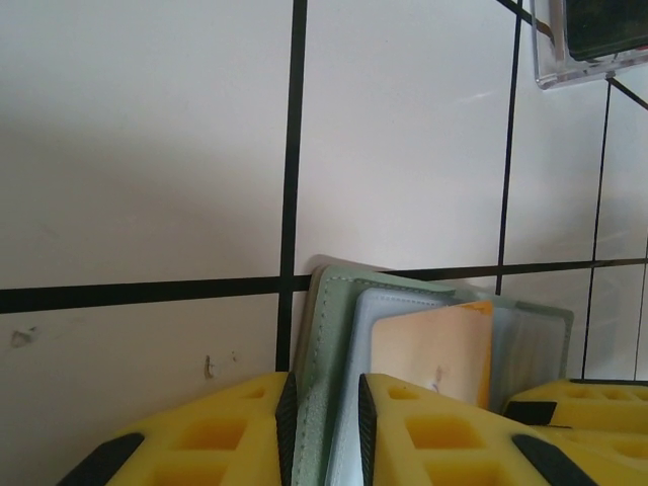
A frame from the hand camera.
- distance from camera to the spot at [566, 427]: 134 millimetres
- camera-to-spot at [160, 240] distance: 78 millimetres
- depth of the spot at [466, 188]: 140 millimetres
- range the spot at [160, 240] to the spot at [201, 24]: 44 millimetres
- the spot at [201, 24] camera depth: 80 millimetres
